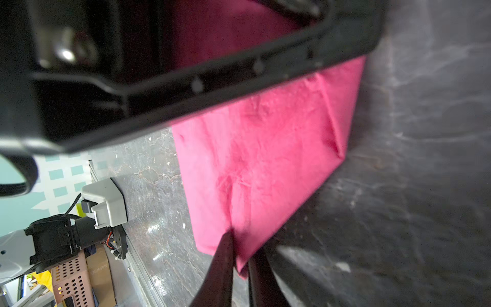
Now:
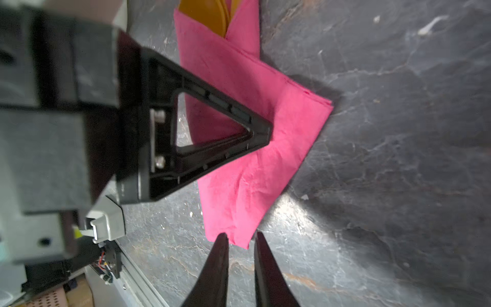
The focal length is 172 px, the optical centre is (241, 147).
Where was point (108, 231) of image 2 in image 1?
[109, 217]
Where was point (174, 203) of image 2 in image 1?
[167, 207]
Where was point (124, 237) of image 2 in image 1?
[127, 223]
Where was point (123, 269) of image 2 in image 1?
[129, 252]
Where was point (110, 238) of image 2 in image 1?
[111, 224]
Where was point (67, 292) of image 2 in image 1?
[87, 256]
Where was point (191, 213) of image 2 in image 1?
[184, 225]
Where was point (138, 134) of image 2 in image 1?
moved
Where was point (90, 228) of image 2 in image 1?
[92, 212]
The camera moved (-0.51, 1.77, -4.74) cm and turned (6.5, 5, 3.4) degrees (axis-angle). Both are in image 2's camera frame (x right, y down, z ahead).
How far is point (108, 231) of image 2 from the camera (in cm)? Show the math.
Same point in image 1: (109, 217)
Lens distortion: small, but non-square pixels can throw off triangulation
Estimated depth: about 30.7 cm
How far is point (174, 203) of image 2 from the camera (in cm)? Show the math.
Same point in image 1: (167, 207)
Lens distortion: small
With the camera's turn undone = (167, 207) rotated by (-6.5, -5, -3.4) degrees = (149, 238)
Shift in y = 238 - 203 = 35 px
Pixels from centre = 238 - 147 = 91 px
Depth = (focal length * move down - pixels from centre * move ahead) / shift = (172 * 1.77 - 91 * (-4.74)) / 35 = (304.44 - (-431.34)) / 35 = 735.78 / 35 = 21.0 cm
